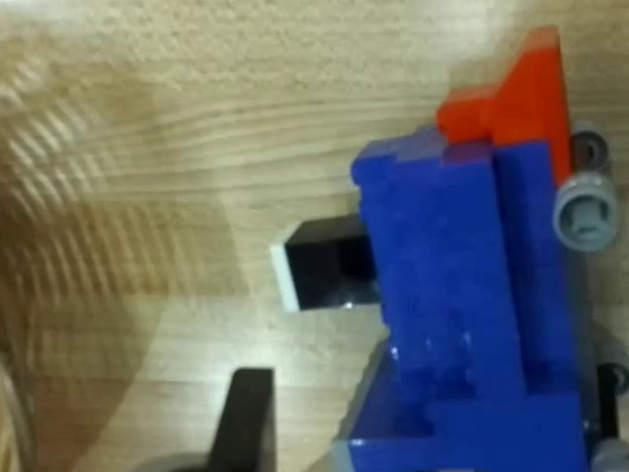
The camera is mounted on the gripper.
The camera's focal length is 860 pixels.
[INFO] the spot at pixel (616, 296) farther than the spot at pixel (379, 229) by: 3 centimetres
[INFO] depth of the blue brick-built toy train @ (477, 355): 16 centimetres
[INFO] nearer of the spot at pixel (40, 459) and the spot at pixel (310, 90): the spot at pixel (310, 90)
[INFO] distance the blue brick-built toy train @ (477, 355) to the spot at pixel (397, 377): 4 centimetres
